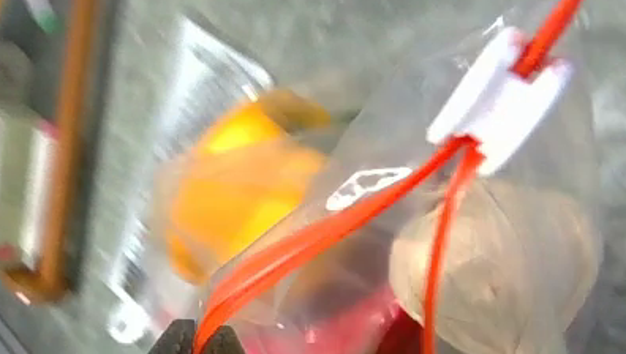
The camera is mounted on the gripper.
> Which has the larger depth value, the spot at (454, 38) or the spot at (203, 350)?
the spot at (454, 38)
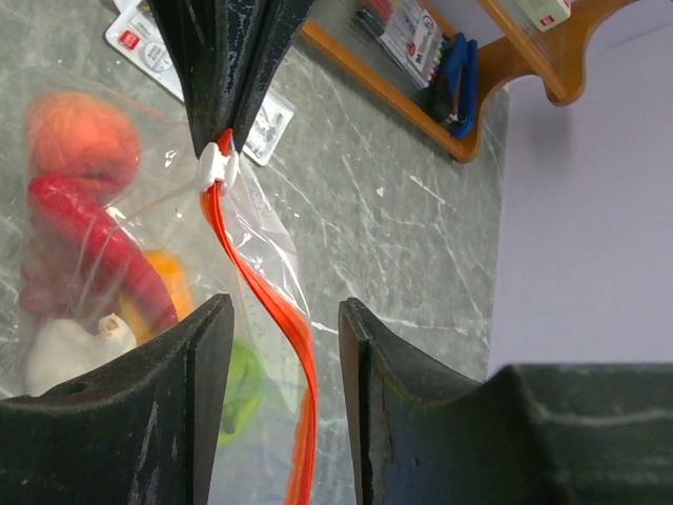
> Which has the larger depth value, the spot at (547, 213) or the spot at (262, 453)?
the spot at (547, 213)
